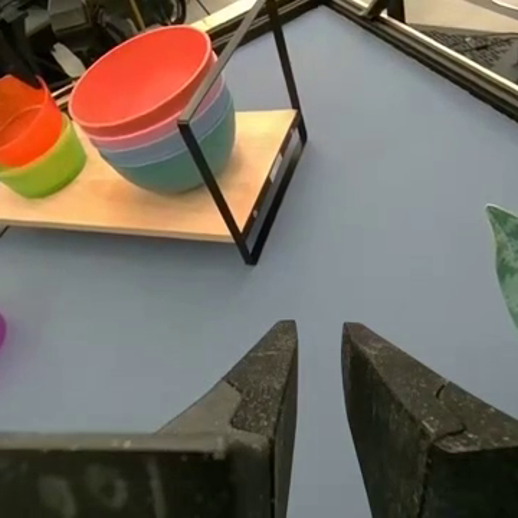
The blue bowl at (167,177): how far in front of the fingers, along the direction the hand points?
Approx. 351 millimetres.
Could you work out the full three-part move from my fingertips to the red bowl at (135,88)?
Left by 157 millimetres; up by 57 millimetres; forward by 409 millimetres.
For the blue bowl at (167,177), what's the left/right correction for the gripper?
Left by 117 millimetres.
